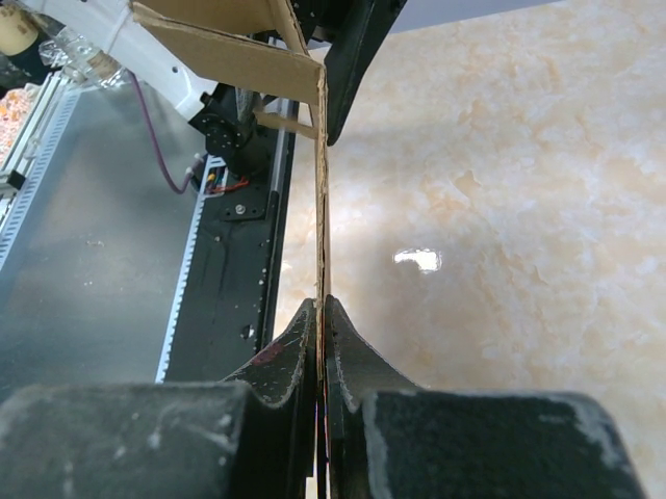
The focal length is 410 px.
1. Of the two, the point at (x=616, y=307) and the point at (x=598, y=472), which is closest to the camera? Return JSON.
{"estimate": "point at (x=598, y=472)"}
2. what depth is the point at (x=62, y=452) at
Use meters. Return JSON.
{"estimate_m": 0.031}
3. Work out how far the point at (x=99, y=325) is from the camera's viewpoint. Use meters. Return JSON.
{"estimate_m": 0.559}
